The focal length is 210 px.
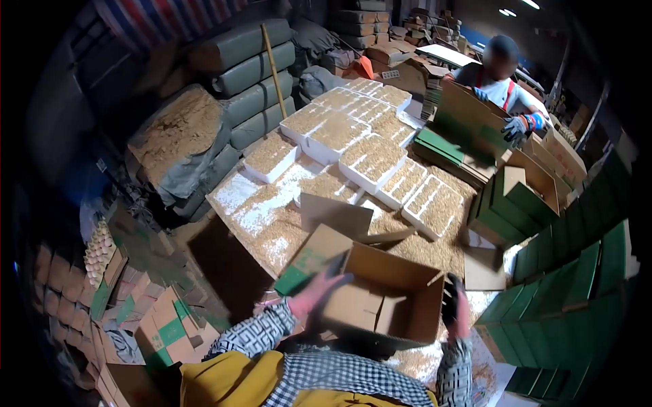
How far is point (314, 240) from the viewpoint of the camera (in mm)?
704

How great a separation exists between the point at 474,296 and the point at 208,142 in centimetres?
163.9

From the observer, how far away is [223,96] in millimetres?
1218

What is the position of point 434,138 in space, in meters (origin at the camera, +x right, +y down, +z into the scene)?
(0.515, -0.345, 0.871)

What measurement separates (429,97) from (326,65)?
1714 millimetres

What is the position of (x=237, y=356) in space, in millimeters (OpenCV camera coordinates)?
(-155, 253, 265)

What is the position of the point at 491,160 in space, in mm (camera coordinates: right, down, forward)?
(842, -252, 805)

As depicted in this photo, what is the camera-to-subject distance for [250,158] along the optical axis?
0.909m

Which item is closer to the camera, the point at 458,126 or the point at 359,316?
the point at 359,316

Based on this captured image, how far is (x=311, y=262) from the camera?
650 mm

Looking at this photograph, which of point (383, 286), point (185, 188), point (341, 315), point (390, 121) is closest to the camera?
point (341, 315)

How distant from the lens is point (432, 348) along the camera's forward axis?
1.730 ft

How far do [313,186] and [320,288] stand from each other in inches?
18.39

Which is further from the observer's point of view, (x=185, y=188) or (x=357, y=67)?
(x=357, y=67)

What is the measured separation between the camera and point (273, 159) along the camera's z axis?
0.897 m

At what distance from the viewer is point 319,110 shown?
97.5 cm

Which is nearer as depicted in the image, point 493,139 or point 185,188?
point 493,139

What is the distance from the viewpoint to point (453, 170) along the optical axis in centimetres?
83.6

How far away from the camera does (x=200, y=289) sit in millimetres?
1041

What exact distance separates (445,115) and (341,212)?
0.712 m

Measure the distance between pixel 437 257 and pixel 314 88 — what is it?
2.077m

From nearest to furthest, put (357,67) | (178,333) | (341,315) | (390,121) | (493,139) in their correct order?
(341,315) < (178,333) < (493,139) < (390,121) < (357,67)

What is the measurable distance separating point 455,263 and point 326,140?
720 mm
